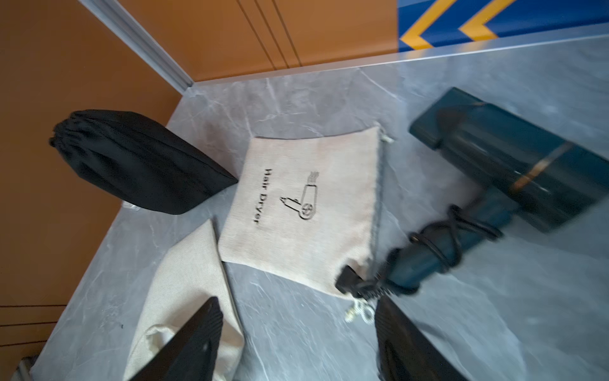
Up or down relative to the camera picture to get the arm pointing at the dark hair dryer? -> up
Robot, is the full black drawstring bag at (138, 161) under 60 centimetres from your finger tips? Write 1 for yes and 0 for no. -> 1
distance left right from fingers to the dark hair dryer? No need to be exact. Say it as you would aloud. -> right nineteen centimetres
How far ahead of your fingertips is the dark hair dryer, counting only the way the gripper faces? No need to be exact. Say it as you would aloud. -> twelve centimetres
